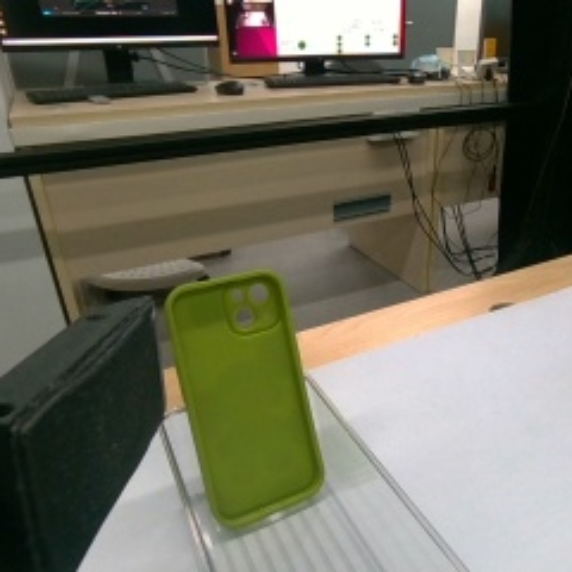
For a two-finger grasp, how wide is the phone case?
Close to 7.7 cm.
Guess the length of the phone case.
Approximately 15.4 cm.
